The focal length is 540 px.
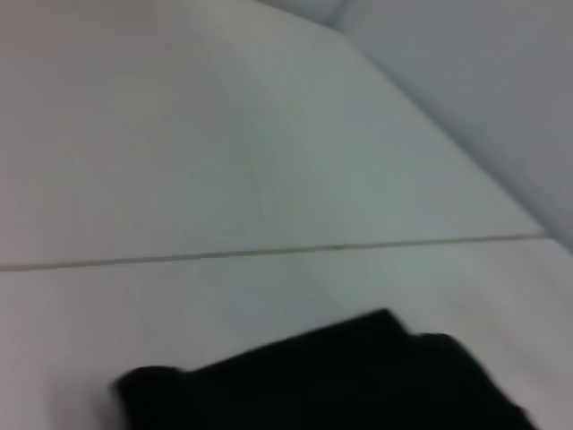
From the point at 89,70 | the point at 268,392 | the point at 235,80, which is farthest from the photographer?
the point at 235,80

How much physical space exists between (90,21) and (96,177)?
0.258 m

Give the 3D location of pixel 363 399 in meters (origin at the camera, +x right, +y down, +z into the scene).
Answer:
(0.052, 0.114, 0.345)

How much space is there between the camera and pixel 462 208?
69.7 centimetres

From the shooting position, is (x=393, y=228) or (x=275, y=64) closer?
(x=393, y=228)

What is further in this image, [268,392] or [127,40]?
[127,40]

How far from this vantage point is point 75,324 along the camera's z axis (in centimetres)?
29.0

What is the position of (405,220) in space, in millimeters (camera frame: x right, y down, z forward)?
(133, 3, 585)

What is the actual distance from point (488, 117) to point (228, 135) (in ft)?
1.763

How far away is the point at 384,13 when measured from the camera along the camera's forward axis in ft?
3.334

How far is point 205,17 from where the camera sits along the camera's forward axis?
0.744m

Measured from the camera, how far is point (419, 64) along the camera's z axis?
972 mm

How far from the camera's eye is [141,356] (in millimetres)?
295

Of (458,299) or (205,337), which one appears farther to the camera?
(458,299)

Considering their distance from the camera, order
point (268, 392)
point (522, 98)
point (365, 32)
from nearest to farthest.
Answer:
point (268, 392)
point (522, 98)
point (365, 32)

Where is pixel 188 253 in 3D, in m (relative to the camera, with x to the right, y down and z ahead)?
(-0.063, 0.024, 0.374)

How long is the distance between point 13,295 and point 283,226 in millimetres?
225

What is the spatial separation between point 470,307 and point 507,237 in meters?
0.222

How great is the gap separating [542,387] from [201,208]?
32.8 cm

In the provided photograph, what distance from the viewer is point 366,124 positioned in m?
0.748

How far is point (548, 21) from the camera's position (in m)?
0.818

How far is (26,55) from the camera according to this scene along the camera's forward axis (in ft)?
1.488

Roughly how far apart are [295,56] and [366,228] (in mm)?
386
